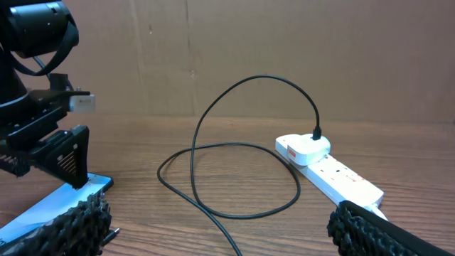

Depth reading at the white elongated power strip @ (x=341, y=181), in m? 0.338 metres.
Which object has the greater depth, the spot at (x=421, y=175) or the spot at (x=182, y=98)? The spot at (x=182, y=98).
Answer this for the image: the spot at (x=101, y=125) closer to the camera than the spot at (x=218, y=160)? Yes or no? No.
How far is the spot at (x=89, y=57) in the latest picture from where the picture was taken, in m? 0.619 metres.
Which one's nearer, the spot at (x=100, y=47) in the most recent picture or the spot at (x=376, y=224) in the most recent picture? The spot at (x=376, y=224) in the most recent picture.
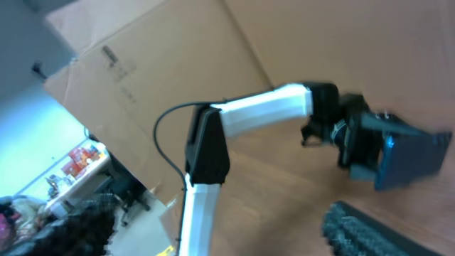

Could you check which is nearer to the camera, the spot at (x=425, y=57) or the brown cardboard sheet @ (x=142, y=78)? The spot at (x=425, y=57).
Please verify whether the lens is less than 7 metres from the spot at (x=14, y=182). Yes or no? Yes.
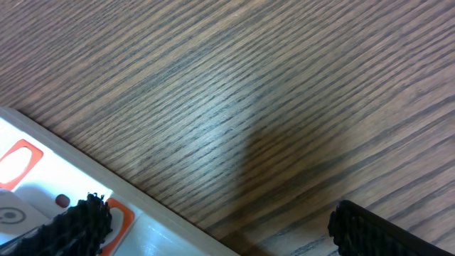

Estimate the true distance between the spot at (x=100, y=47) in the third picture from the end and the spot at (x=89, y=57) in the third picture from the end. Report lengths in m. 0.047 metres.
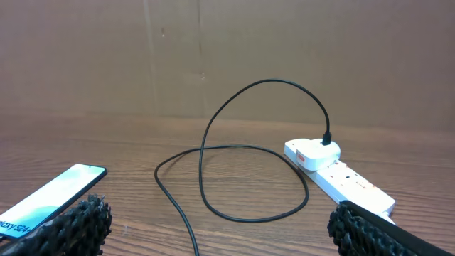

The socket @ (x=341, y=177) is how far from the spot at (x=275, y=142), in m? 0.179 metres.
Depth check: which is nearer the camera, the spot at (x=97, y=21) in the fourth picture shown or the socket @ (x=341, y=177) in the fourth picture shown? The socket @ (x=341, y=177) in the fourth picture shown.
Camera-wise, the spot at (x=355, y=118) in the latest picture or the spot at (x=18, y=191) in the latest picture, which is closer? The spot at (x=18, y=191) in the latest picture.
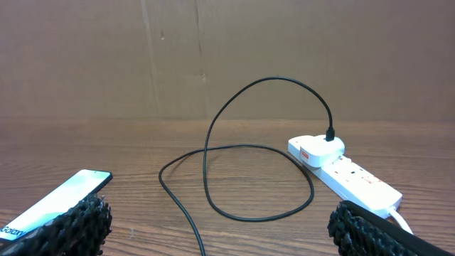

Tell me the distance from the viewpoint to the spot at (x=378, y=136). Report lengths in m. 0.506 metres.
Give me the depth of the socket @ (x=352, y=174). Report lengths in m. 0.354 metres.
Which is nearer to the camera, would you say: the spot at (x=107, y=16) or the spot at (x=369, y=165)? The spot at (x=369, y=165).
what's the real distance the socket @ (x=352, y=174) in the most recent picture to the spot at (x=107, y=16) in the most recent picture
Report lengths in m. 0.662 metres.
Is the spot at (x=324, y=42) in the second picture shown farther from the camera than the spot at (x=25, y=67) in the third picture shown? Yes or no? Yes.
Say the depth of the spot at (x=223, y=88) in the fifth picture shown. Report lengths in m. 0.617 metres.
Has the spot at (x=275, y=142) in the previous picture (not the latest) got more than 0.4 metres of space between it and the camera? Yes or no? Yes.
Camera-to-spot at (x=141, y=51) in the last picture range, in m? 0.614 metres.
